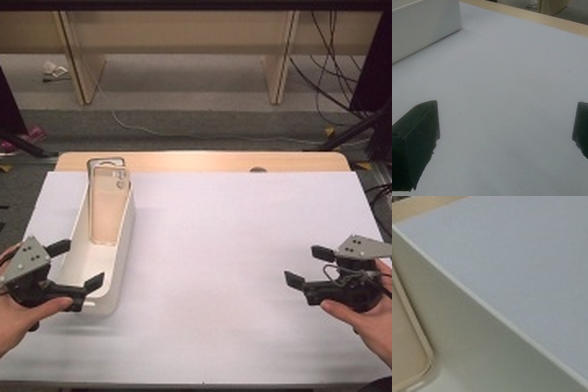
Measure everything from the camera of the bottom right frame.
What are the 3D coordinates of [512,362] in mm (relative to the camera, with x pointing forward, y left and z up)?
(178, -11, -33)

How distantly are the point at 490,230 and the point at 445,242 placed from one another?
55 millimetres

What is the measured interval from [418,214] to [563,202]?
0.196 m

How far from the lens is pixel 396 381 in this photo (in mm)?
251

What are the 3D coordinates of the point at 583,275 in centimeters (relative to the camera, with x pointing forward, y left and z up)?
(35.9, -9.2, 1.8)

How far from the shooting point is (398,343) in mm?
254

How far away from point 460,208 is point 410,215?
7.9 cm

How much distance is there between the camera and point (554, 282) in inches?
13.88

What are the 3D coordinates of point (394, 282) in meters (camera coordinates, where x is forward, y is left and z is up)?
(0.257, 0.065, 0.008)

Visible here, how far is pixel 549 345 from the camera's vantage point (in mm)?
288

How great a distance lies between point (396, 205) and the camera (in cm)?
53.5

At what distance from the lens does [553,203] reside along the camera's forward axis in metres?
0.480

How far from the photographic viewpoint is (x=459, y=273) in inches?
14.42

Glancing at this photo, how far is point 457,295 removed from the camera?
0.195 m

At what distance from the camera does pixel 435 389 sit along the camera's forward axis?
25.5 centimetres
